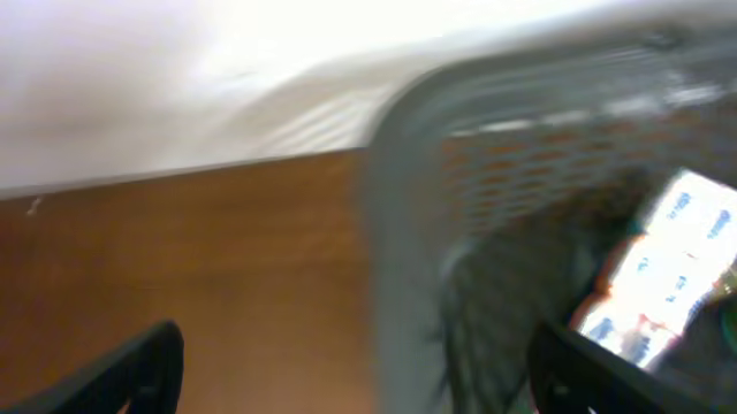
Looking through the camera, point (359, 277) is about 45.3 cm away.
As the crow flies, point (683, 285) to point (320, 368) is 34.6 cm.
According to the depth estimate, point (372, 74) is 38.3 cm from the camera.
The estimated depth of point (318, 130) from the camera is 47.2 cm.
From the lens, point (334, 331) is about 43.5 cm away.
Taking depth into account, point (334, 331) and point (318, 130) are 24.6 cm apart.
